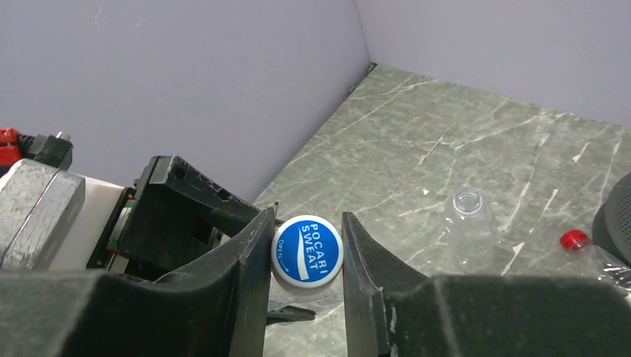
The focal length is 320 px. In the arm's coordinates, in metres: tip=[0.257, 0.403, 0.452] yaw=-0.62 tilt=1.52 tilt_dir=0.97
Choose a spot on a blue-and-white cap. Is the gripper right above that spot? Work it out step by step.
Blue-and-white cap: at (307, 251)
Spot straight below the gripper: (437, 354)
Gap right in the picture ≈ 0.007 m (measured in the arm's xy plane; from this camera angle, the point appears left of the landing spot)
Gap up in the picture ≈ -0.024 m (measured in the arm's xy plane; from this camera angle, the point appears above the landing spot)
Picture right, in the arm's axes = (cos(yaw), sin(yaw)) = (cos(-0.62), sin(-0.62)) = (0.814, -0.581)
Picture up, in the arm's axes = (-sin(yaw), cos(yaw)) = (0.581, 0.814)
Move = gap right * picture right + gap up * picture up = 0.007 * (0.814, -0.581) + (-0.024) * (0.581, 0.814) = (-0.008, -0.024) m
Target = tip + move = (0.257, 0.403) + (-0.008, -0.024) = (0.249, 0.379) m
Length of the move = sqrt((-0.008)^2 + (-0.024)^2) = 0.025 m
Lined up (within 0.02 m)? 0.025 >= 0.02, so no
